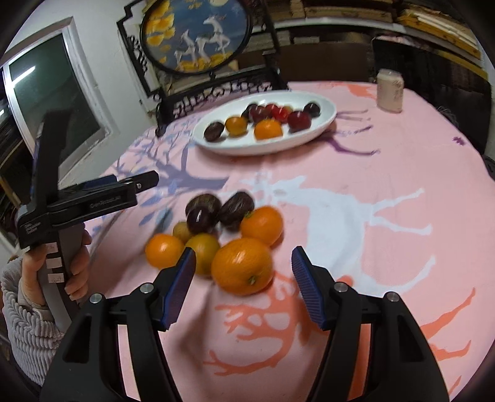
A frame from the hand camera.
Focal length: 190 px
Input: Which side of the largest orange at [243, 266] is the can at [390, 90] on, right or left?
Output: Right
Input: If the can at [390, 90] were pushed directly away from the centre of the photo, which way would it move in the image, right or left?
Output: Right
